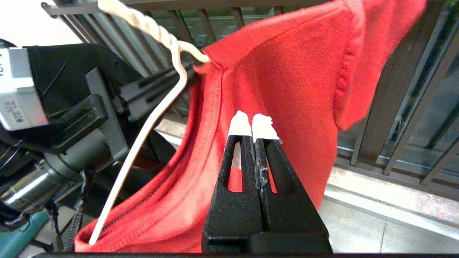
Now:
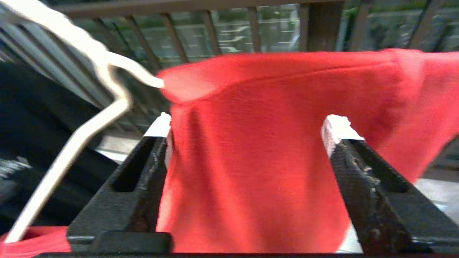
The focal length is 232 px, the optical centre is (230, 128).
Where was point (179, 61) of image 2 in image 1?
hidden
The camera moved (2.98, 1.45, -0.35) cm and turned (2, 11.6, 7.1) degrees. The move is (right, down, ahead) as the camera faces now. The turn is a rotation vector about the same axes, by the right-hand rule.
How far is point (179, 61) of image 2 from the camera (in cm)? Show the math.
Same point in image 1: hidden, so can't triangulate
Depth by eye ≈ 80.2 cm
